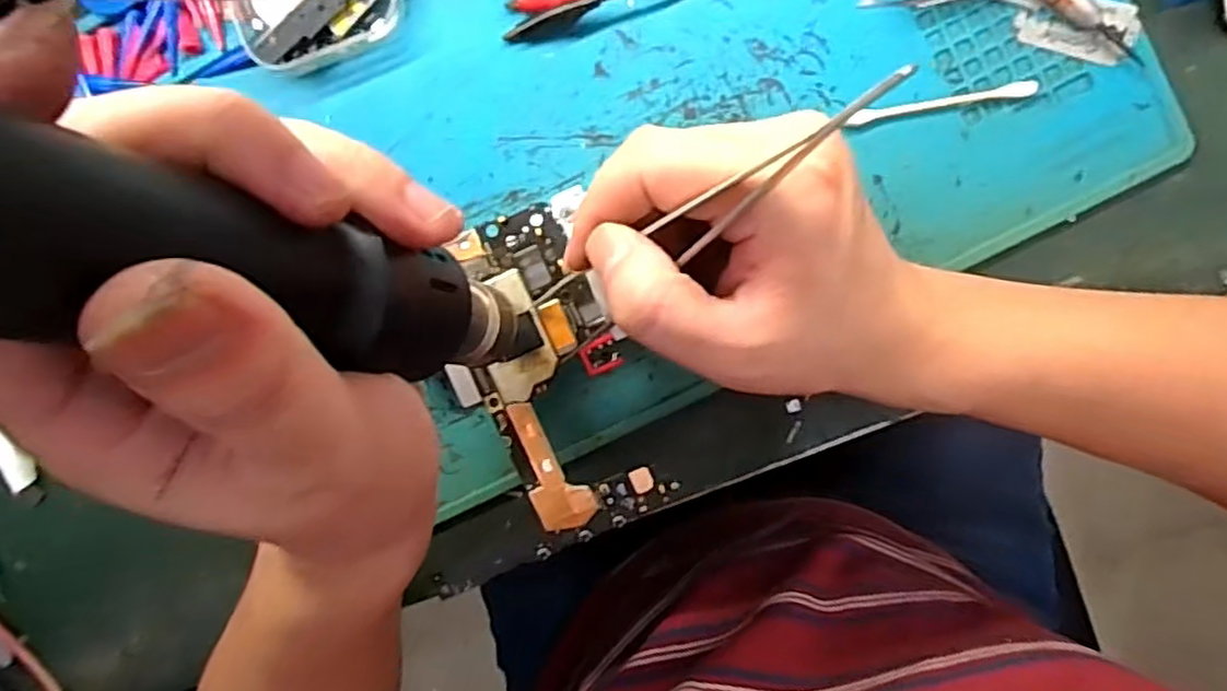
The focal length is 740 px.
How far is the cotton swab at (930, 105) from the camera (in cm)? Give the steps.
Endpoints: (848, 120), (1039, 86)
Real span ~ 7.3 cm
Span in the image = sqrt((1039 - 848)**2 + (120 - 86)**2) = 194 px
Distance from the camera = focal length * real span / span in the image = 740 * 7.3 / 194 = 27.8 cm
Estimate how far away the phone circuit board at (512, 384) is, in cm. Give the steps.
Endpoints: (496, 218), (614, 527)
Real span ~ 12.4 cm
Span in the image = sqrt((614 - 496)**2 + (527 - 218)**2) = 331 px
Distance from the camera = focal length * real span / span in the image = 740 * 12.4 / 331 = 27.7 cm
